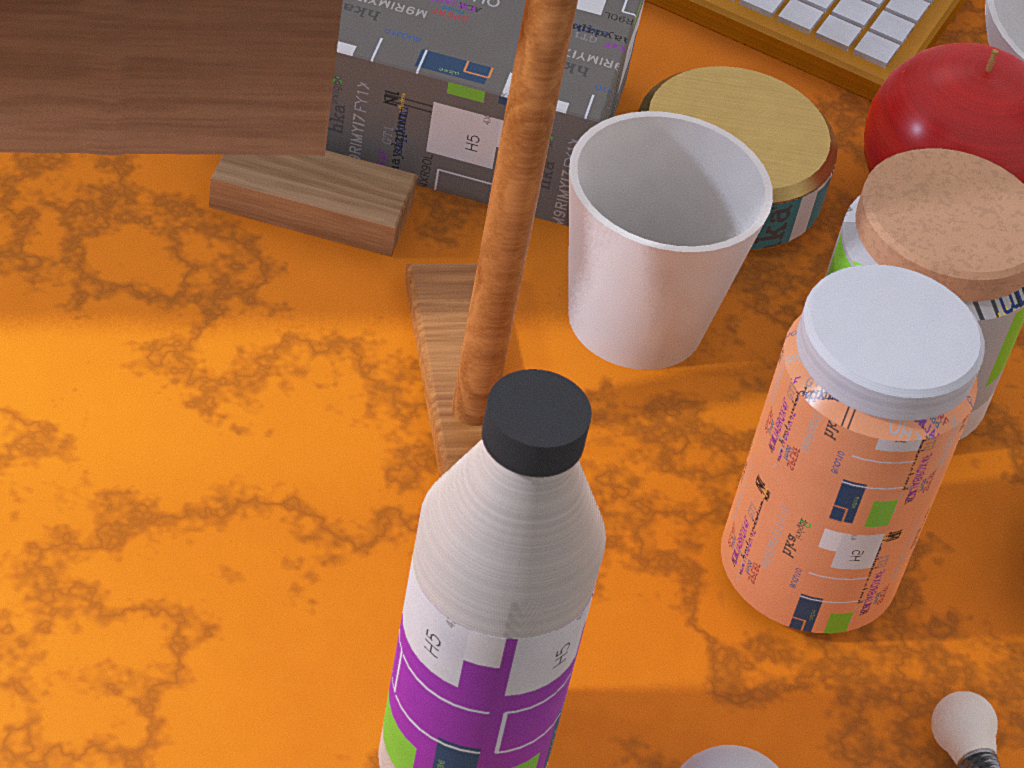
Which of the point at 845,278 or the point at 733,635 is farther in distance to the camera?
the point at 733,635

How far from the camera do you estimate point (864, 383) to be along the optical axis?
781mm

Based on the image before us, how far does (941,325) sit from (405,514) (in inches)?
8.28

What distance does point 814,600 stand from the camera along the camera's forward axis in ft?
2.80

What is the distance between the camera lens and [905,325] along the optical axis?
800mm

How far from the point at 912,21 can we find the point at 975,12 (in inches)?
2.09

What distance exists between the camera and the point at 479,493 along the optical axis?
2.296ft

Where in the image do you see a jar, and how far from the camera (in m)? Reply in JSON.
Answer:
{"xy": [851, 447], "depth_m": 0.797}

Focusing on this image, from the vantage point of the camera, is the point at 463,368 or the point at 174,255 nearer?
the point at 463,368

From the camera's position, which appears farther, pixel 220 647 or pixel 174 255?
pixel 174 255

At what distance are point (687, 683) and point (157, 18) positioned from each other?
29.4 cm

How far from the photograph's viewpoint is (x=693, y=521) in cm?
90.3

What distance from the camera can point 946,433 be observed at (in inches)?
31.45

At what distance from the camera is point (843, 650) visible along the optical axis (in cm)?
87.1

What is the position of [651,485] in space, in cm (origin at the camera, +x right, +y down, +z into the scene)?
(5.3, 3.8, 91.2)

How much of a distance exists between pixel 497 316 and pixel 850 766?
0.655 ft

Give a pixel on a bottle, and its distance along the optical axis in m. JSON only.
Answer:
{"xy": [498, 588], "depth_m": 0.706}

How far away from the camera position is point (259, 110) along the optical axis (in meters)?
0.80

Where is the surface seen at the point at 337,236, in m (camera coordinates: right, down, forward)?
(-0.070, -0.059, 0.974)
